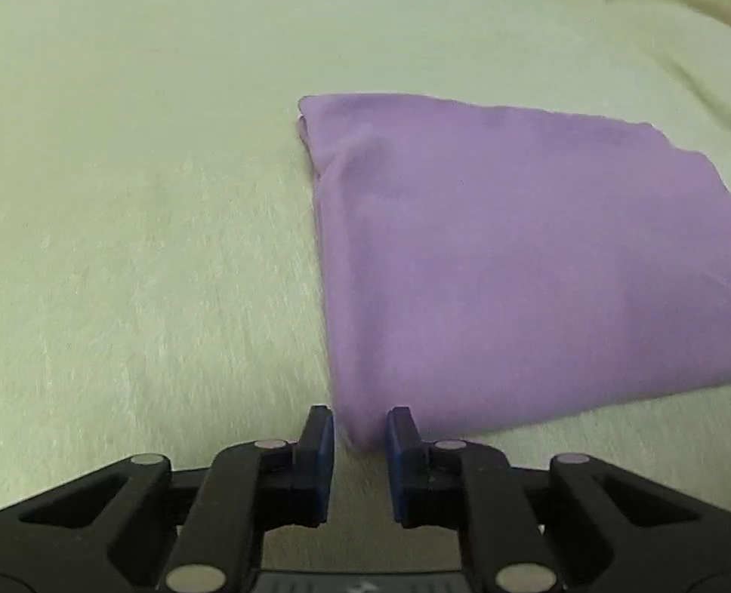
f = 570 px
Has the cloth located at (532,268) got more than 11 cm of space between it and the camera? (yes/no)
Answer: Yes
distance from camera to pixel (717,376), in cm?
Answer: 21.9
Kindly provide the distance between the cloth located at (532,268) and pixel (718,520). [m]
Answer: 0.167
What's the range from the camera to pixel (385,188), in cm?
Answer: 24.4
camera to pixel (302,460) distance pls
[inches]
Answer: 4.2
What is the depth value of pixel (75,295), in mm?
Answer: 221
